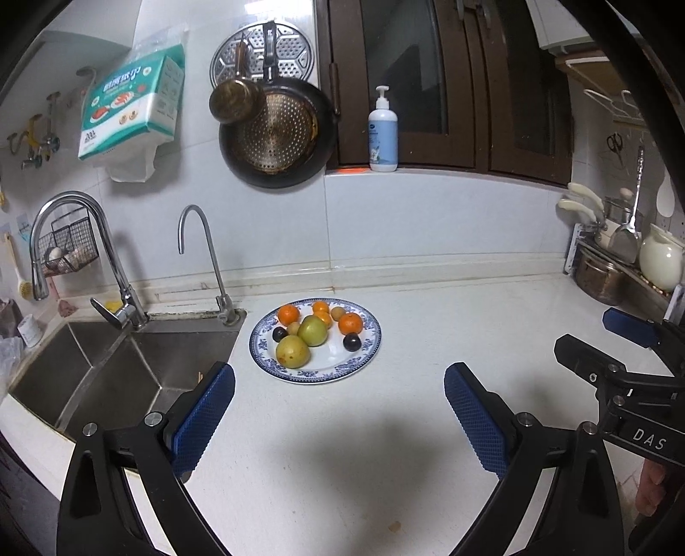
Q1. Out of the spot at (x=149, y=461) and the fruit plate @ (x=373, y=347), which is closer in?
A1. the spot at (x=149, y=461)

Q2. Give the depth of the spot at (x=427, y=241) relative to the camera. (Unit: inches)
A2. approximately 22.0 in

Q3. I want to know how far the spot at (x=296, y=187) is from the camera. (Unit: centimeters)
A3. approximately 48.8 cm

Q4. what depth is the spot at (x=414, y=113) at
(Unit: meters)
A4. approximately 0.481 m

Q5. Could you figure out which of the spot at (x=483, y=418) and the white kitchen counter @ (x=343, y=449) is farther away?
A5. the white kitchen counter @ (x=343, y=449)

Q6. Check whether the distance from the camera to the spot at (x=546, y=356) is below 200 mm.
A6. no

